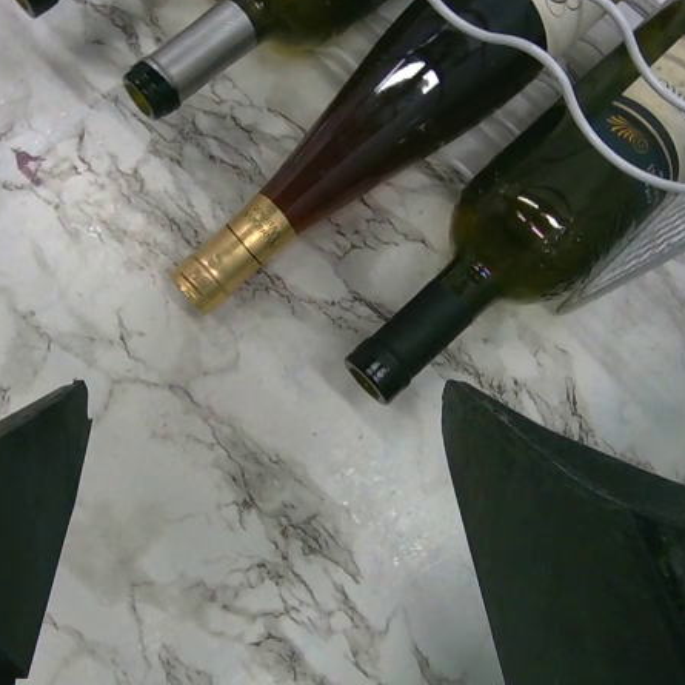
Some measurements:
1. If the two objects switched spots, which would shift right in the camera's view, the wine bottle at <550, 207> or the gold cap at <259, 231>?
The gold cap.
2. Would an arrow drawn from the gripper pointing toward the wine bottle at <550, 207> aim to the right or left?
Right.
